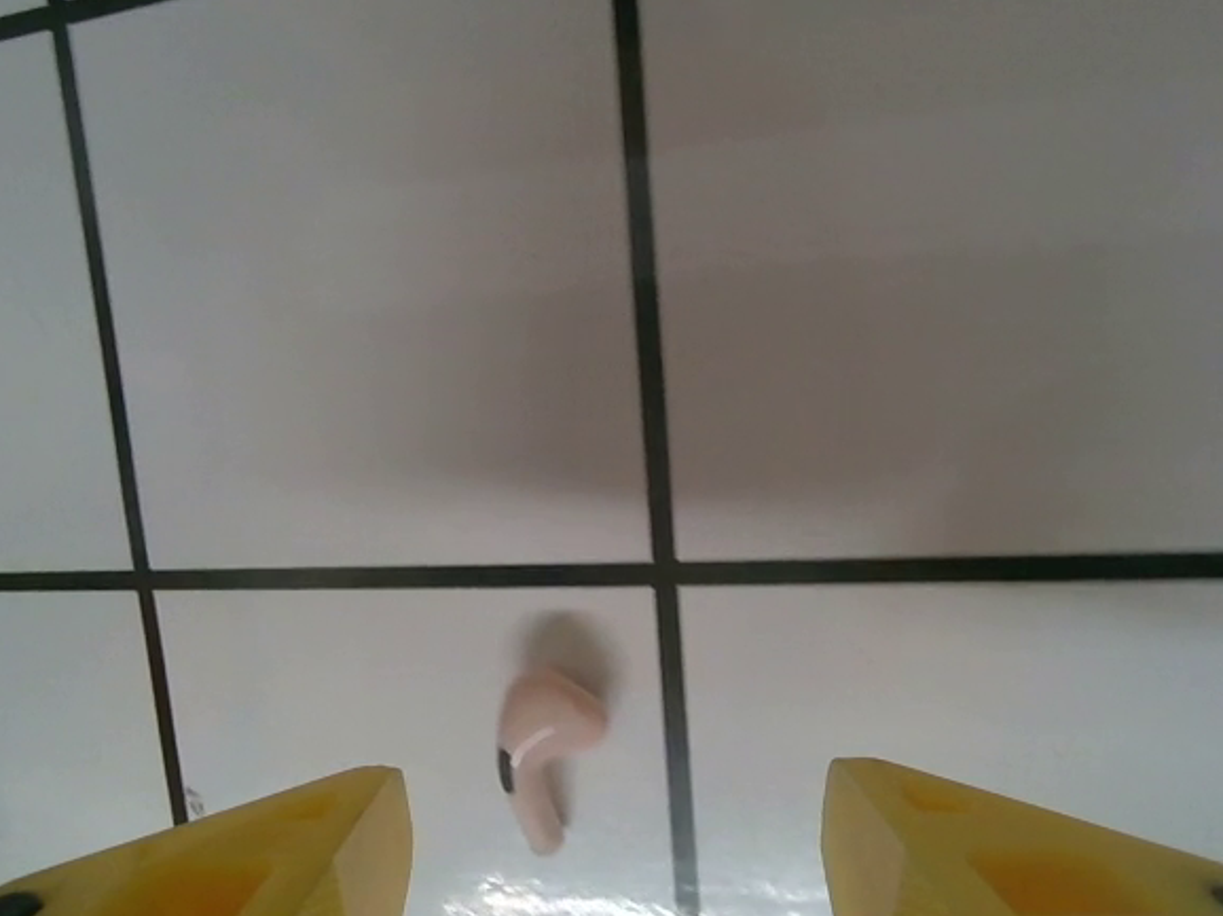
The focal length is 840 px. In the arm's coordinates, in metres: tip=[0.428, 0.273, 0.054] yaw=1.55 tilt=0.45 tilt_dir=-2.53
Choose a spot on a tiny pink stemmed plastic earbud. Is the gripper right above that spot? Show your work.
Tiny pink stemmed plastic earbud: at (544, 747)
Where the gripper would land: (682, 691)
Offset right in the picture ≈ -0.021 m
Offset up in the picture ≈ -0.007 m
Picture right, in the arm's axes = (cos(yaw), sin(yaw)) = (cos(1.55), sin(1.55)) = (0.021, 1.000)
Picture up, in the arm's axes = (-sin(yaw), cos(yaw)) = (-1.000, 0.021)
Move = offset right * picture right + offset up * picture up = -0.021 * (0.021, 1.000) + (-0.007) * (-1.000, 0.021) = (0.007, -0.021) m
Goal = tip + move = (0.428, 0.273) + (0.007, -0.021) = (0.435, 0.252) m
Length of the move = sqrt(0.007^2 + (-0.021)^2) = 0.022 m
Lined up (within 0.02 m)? 0.022 >= 0.02, so no
